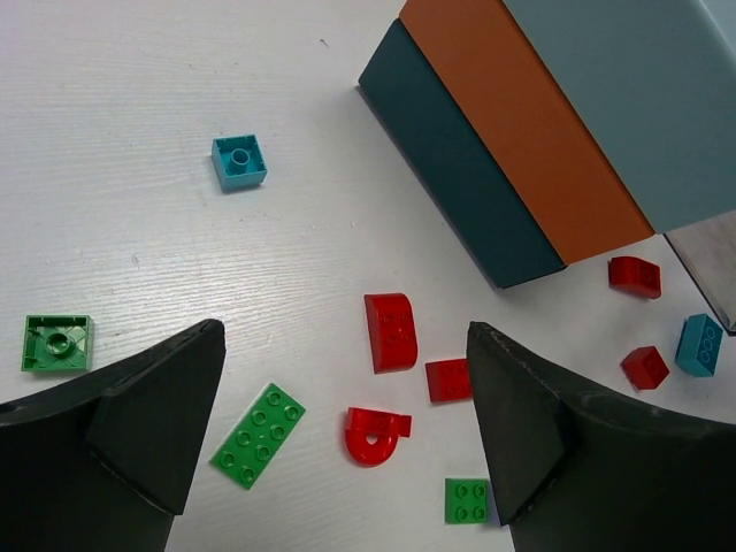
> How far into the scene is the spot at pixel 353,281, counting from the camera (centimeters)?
36.7 cm
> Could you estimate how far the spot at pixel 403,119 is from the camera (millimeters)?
389 mm
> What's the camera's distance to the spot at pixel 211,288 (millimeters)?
322 mm
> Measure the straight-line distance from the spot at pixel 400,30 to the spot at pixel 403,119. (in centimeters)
7.1 cm
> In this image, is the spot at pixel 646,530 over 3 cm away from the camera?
yes
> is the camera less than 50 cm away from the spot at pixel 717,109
yes
